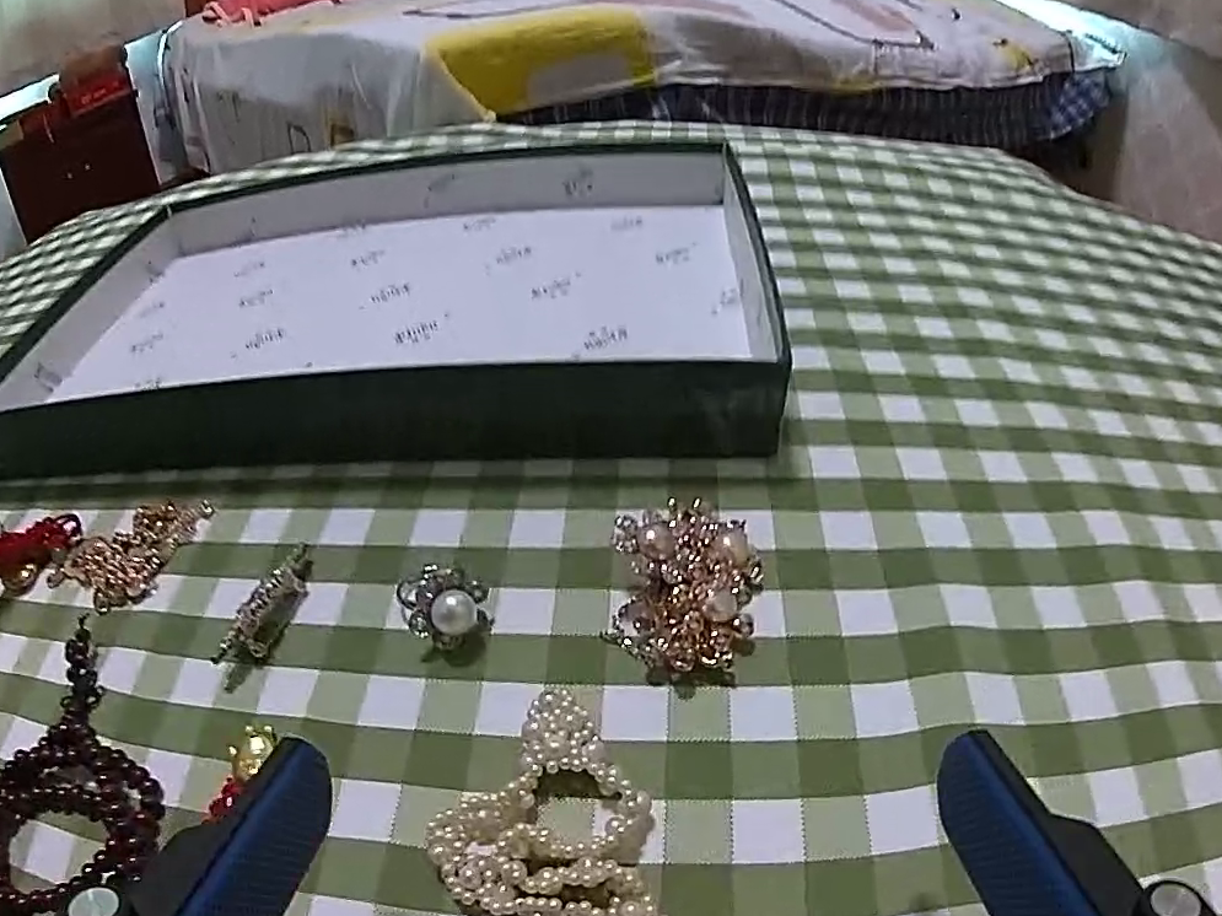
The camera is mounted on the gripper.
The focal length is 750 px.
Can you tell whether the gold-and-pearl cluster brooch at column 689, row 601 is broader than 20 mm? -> yes
